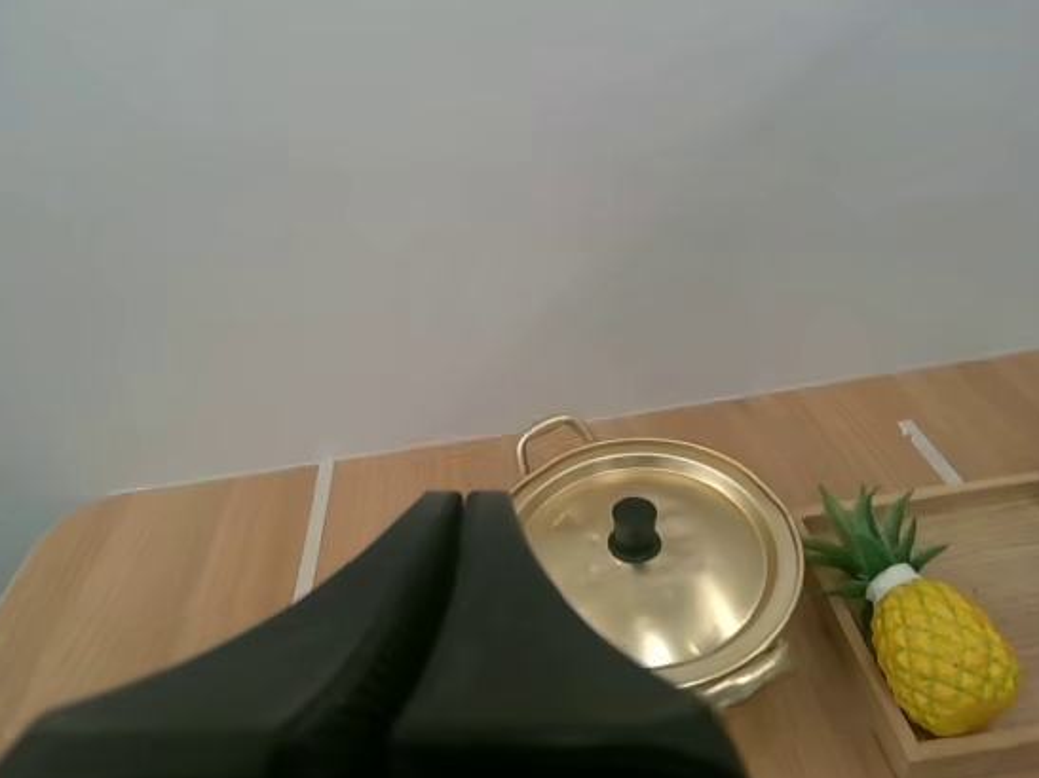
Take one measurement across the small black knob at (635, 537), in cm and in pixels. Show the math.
Actual size ≈ 3.4 cm
Endpoints: (635, 498), (635, 564)
Apparent size = 564 - 498 = 66 px
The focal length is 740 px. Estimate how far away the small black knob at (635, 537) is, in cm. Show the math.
Depth = focal length * actual size / apparent size = 740 * 3.4 / 66 = 38.1 cm
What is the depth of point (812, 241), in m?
0.536
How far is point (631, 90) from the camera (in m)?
0.461
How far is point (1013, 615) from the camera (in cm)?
40.5
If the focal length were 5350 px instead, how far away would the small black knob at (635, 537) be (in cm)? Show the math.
Depth = focal length * actual size / apparent size = 5350 * 3.4 / 66 = 275.6 cm
